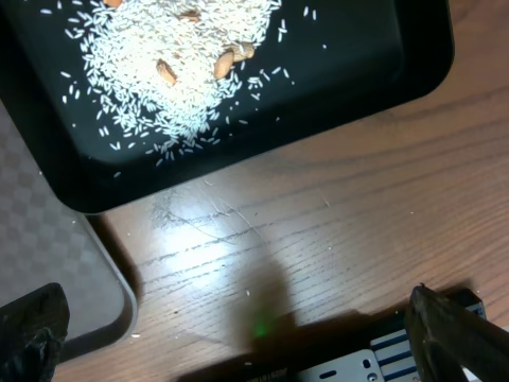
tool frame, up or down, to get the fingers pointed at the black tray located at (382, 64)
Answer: up
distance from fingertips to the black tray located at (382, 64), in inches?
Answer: 8.9
